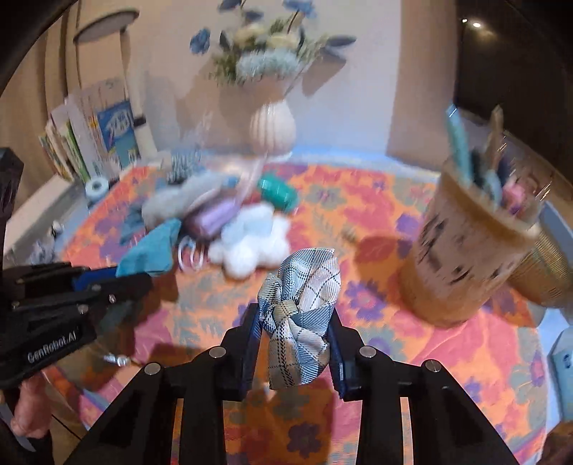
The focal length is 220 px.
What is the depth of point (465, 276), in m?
0.11
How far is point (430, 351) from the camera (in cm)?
14.2
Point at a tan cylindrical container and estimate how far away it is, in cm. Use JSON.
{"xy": [466, 258], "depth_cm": 10.8}
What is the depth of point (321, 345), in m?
0.09
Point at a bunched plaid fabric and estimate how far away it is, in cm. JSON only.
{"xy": [304, 304], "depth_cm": 9.7}
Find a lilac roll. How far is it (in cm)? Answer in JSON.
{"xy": [211, 215], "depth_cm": 18.9}
